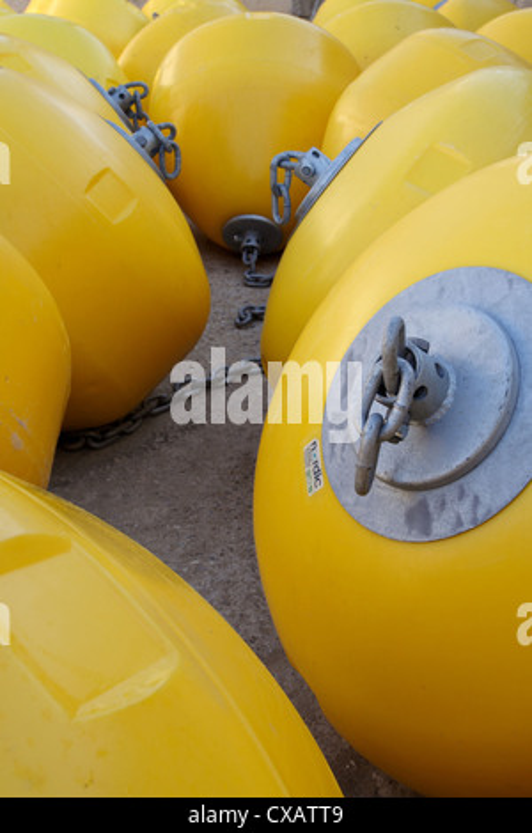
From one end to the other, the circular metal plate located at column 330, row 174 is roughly 0.43 m.
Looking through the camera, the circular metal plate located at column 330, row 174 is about 4.88 m away.
